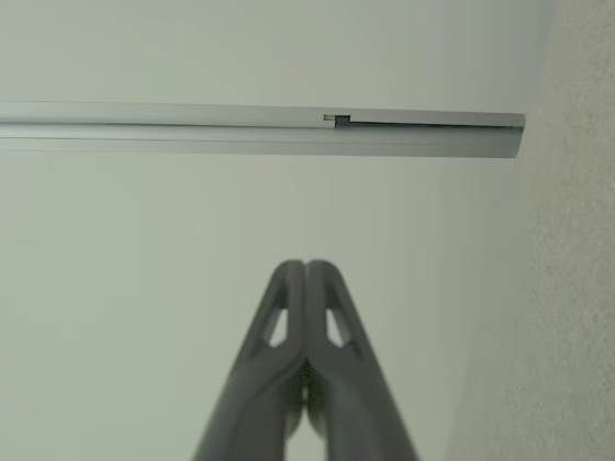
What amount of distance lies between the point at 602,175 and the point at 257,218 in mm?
585

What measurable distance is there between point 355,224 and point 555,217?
0.49m

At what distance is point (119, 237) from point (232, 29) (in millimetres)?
369

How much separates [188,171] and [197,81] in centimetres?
13.2

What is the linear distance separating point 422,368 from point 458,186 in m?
0.38

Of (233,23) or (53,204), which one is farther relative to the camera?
(53,204)

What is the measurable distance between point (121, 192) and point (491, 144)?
0.53 meters

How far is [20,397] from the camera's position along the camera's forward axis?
1.05 metres

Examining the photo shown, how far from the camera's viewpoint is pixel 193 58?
0.68 meters

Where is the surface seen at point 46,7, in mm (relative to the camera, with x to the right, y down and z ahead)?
(-312, -267, 645)

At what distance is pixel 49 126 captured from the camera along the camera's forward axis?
73.1 cm

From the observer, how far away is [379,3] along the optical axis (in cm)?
63.1

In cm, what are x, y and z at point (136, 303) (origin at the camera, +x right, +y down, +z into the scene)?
(-29.0, 12.4, 90.6)

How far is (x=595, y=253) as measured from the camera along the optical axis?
26.4cm

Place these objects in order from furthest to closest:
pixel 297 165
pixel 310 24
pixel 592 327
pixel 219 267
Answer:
pixel 219 267, pixel 297 165, pixel 310 24, pixel 592 327

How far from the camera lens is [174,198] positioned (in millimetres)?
787

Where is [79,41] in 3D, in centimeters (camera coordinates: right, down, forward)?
(-28.1, -23.3, 66.7)

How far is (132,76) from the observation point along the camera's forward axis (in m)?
0.69

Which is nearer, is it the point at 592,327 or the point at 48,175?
the point at 592,327

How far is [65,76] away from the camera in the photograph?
694 mm

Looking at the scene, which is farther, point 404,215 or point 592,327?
point 404,215

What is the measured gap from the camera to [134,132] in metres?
0.73

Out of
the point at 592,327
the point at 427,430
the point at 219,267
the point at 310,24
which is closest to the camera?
the point at 592,327
